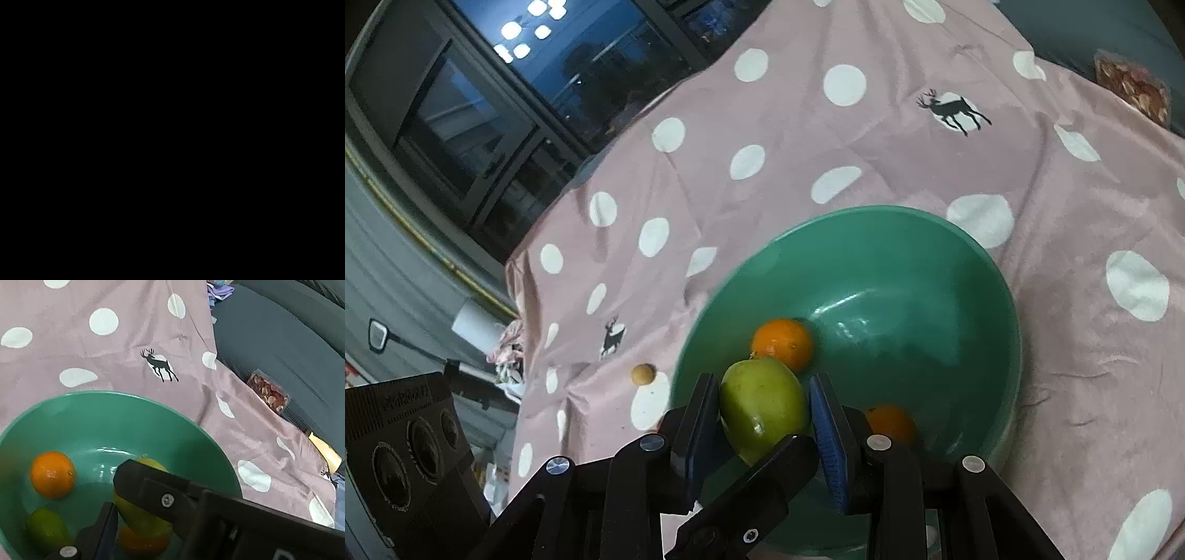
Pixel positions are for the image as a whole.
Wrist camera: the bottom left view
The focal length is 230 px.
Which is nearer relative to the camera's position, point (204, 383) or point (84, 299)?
point (84, 299)

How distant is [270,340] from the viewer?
0.64 metres

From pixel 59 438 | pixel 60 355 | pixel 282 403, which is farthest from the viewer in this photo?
pixel 282 403

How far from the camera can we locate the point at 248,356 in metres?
0.62

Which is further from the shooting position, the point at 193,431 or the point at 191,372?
the point at 191,372

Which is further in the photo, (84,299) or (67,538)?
(84,299)

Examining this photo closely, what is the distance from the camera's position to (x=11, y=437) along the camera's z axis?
0.15 metres

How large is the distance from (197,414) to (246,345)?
0.34 m

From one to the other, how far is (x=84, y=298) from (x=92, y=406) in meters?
0.38

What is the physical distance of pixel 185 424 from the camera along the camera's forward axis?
9.52 inches

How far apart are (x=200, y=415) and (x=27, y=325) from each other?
16.23 inches

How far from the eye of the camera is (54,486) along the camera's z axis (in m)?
0.17

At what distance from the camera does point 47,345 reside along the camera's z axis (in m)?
0.40

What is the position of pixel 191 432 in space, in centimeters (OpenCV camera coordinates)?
(2.0, 1.3, 24.1)

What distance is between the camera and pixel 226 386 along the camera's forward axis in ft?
2.00

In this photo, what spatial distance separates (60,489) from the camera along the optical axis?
0.18 metres

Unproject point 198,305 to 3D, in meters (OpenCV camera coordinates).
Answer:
(0.076, -0.323, 0.579)

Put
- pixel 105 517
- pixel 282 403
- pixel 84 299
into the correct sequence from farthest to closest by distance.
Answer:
pixel 282 403 → pixel 84 299 → pixel 105 517

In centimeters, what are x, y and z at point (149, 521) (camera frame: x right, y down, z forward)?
(-1.1, 5.1, 10.5)

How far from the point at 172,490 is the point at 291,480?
389 millimetres

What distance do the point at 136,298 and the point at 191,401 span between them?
291mm

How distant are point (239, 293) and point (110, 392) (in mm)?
749

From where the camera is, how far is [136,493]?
92mm
